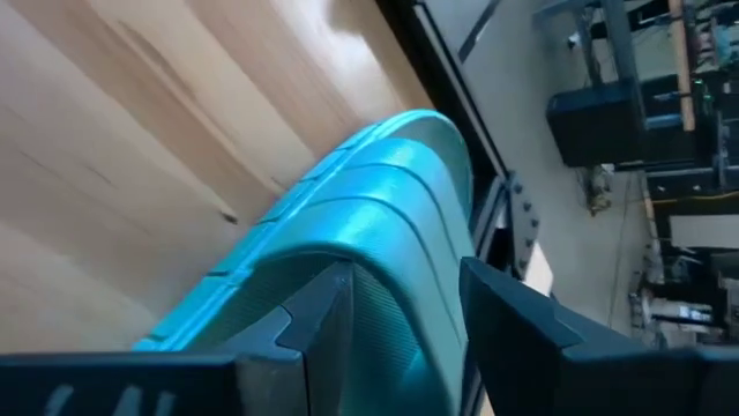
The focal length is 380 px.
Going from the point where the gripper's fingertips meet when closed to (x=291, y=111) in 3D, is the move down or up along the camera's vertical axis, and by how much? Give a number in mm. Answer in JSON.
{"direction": "up", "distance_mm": 62}

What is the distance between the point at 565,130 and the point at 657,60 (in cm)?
92.3

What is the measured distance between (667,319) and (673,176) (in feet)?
4.94

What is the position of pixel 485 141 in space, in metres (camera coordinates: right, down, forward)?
(0.075, -0.046, 0.258)

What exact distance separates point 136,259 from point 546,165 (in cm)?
279.3

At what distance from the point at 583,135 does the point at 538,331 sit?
2875mm

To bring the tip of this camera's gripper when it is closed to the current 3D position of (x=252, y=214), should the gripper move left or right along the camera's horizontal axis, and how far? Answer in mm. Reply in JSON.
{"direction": "left", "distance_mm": 61}

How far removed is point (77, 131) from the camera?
10.9cm

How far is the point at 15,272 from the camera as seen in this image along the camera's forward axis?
0.321 feet

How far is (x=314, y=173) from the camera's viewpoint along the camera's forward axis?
0.17 metres

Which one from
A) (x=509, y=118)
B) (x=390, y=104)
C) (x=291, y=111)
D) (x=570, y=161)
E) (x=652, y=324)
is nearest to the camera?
(x=291, y=111)

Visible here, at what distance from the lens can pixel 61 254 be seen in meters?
0.10

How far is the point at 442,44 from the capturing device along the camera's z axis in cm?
22.7

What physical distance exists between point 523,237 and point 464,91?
4.79 inches

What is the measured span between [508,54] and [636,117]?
0.88 m

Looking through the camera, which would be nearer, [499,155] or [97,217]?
[97,217]

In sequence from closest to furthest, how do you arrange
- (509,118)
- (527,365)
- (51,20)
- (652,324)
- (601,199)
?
(527,365), (51,20), (509,118), (601,199), (652,324)

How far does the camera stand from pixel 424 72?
9.23 inches

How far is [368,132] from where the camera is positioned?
192 millimetres

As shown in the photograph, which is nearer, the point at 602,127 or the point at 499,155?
the point at 499,155

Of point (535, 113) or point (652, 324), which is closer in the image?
point (535, 113)

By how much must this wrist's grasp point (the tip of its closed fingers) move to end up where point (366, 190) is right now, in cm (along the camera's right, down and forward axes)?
(-1.5, -2.5, 3.2)

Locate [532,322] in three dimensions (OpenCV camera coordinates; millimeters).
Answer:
(28, 20, 67)

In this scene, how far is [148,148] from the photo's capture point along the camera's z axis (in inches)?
4.85

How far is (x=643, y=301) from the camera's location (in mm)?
3957

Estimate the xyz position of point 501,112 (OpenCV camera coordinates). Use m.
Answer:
(0.729, -0.561, 2.185)

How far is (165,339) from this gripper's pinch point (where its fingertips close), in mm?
80
